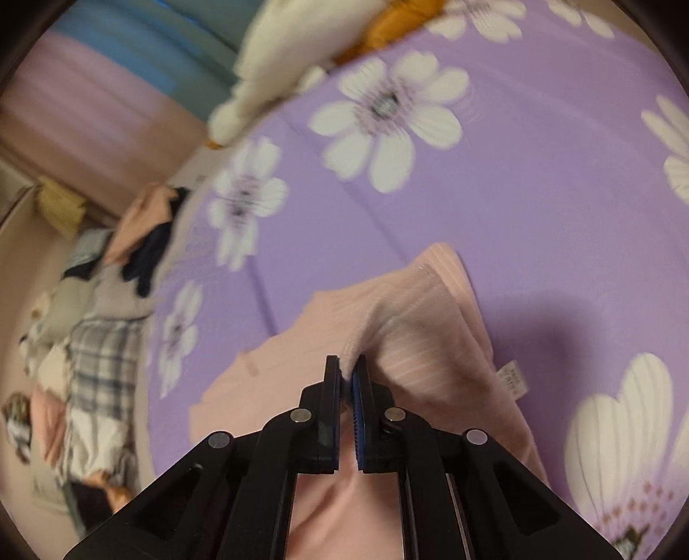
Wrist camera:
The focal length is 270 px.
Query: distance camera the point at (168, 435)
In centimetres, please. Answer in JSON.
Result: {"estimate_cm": 38.3}
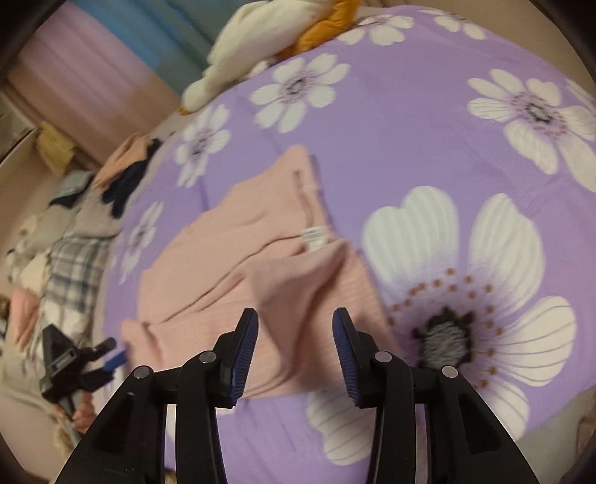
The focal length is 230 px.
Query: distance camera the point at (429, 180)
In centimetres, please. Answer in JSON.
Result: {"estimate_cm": 18.3}
